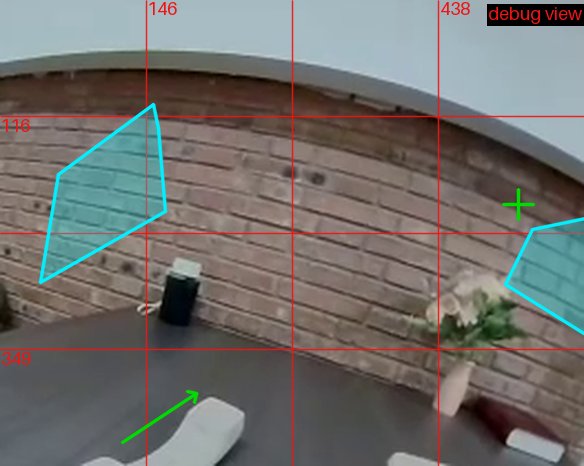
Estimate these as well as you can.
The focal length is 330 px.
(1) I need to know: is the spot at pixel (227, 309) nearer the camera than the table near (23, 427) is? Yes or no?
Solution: no
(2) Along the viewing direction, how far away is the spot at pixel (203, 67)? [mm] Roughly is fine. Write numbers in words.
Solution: eight hundred eighty-eight millimetres
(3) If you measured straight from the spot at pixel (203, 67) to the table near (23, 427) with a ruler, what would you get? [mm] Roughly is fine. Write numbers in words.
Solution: nine hundred twenty-seven millimetres
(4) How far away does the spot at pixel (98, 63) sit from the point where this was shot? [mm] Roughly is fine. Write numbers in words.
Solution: eight hundred ninety-four millimetres
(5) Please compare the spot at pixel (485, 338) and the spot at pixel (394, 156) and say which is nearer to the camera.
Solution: the spot at pixel (485, 338)
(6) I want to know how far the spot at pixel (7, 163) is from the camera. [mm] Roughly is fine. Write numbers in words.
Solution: nine hundred sixty-six millimetres
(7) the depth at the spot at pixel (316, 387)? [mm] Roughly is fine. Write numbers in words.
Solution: six hundred eight millimetres
